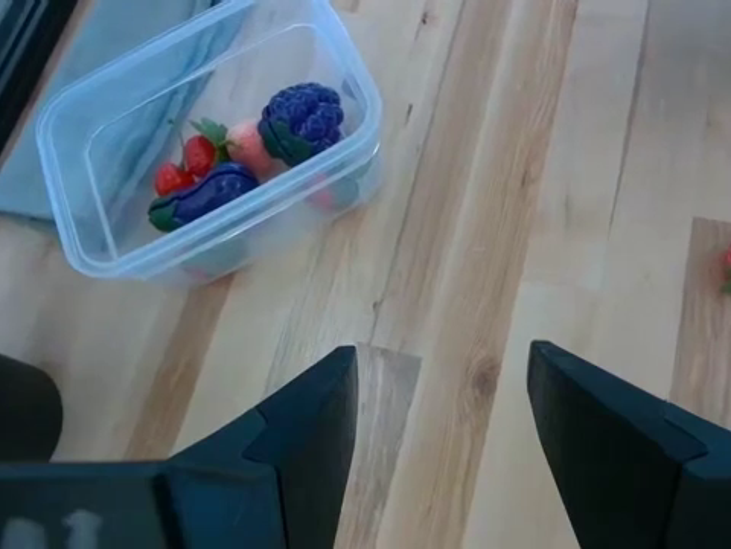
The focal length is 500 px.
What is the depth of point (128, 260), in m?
0.233
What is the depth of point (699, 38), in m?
0.311
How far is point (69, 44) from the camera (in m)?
0.403
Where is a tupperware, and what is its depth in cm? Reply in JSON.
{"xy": [143, 83], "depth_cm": 28.5}
